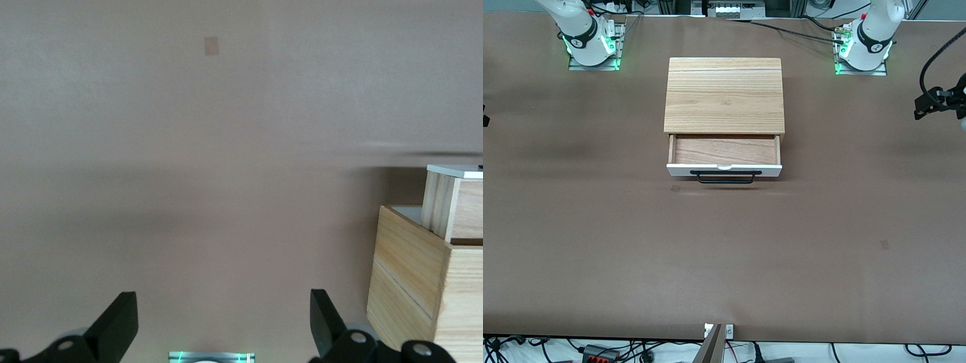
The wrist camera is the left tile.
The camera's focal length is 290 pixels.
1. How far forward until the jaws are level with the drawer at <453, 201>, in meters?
About 0.233m.
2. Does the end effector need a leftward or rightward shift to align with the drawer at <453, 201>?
right
